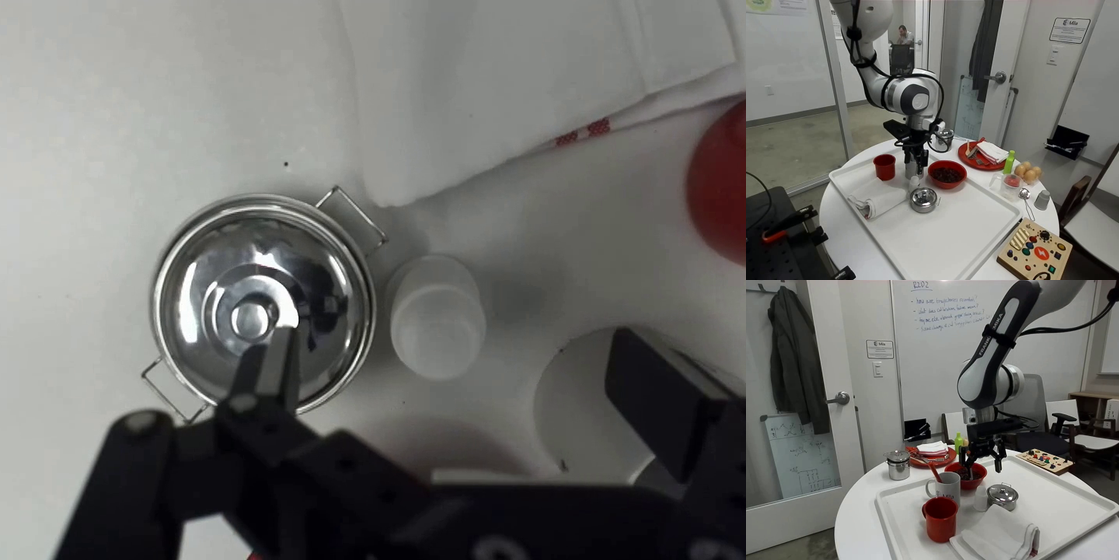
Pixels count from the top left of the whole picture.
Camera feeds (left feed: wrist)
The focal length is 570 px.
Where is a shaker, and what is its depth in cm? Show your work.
Location: (438, 326)
Edges: (388, 317), (485, 317)
Size in pixels = 485 - 388 = 97 px
Real size ~ 3.7 cm
Distance = focal length * real size / size in pixels = 570 * 3.7 / 97 = 21.7 cm
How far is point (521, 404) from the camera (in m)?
0.285
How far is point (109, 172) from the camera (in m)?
0.278
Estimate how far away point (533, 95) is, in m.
0.229
